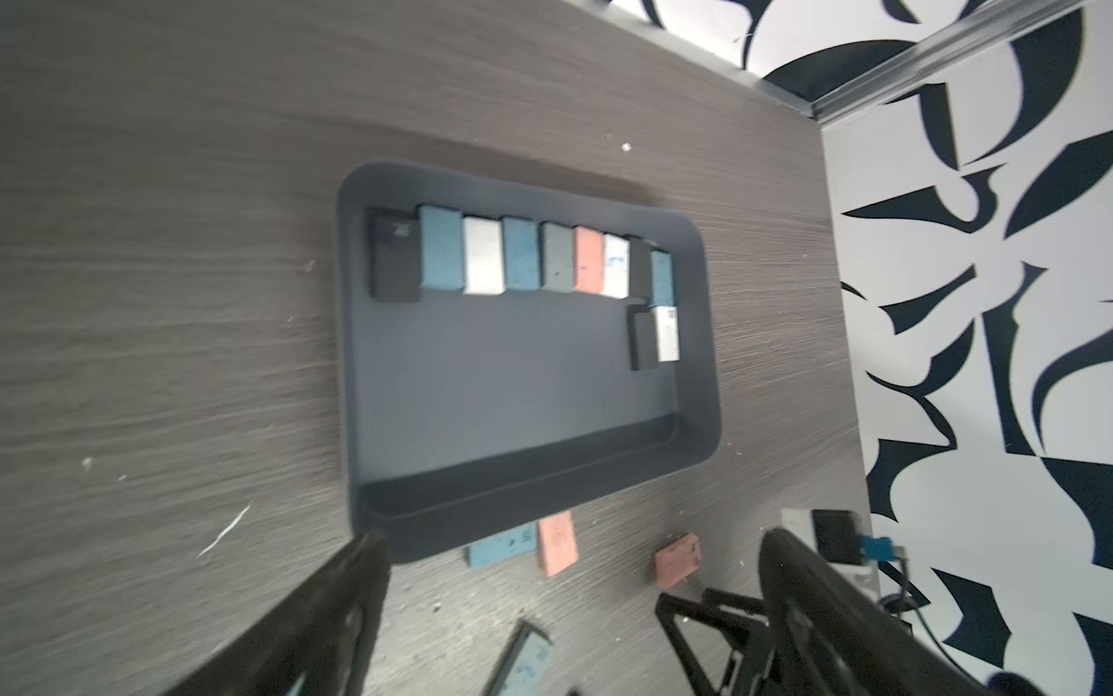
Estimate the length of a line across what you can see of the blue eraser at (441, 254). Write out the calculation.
Physical span ≈ 4.7 cm
Opposite edges: (439, 207), (443, 289)
Span in the image = √((443 - 439)² + (289 - 207)²) = 82 px
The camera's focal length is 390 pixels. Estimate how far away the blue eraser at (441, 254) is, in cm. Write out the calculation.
Distance from the camera = focal length × physical span / span in the image = 390 × 4.7 / 82 = 22.4 cm
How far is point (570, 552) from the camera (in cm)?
26.8
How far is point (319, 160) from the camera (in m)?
0.214
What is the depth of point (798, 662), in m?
0.081
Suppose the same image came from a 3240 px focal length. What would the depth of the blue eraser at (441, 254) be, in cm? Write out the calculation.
Distance from the camera = focal length × physical span / span in the image = 3240 × 4.7 / 82 = 185.7 cm
